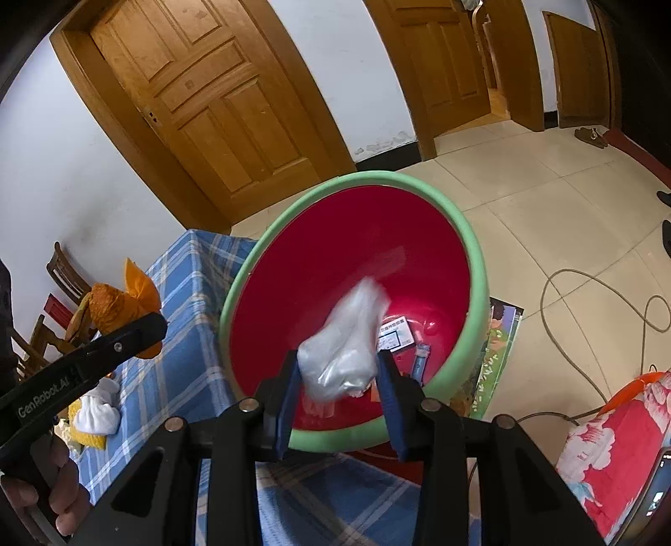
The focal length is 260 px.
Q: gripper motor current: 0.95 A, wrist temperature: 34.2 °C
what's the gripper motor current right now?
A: the gripper motor current is 0.95 A.
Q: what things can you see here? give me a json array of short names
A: ["basin", "plastic bag", "gripper", "checked cloth", "orange bag", "wooden doors", "cable", "floral fabric", "tiled floor"]
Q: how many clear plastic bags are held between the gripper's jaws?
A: just one
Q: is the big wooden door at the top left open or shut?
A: shut
Q: Tell me which of the red basin at (474, 269) and pixel (465, 95) sits nearer to the lens.
A: The red basin at (474, 269)
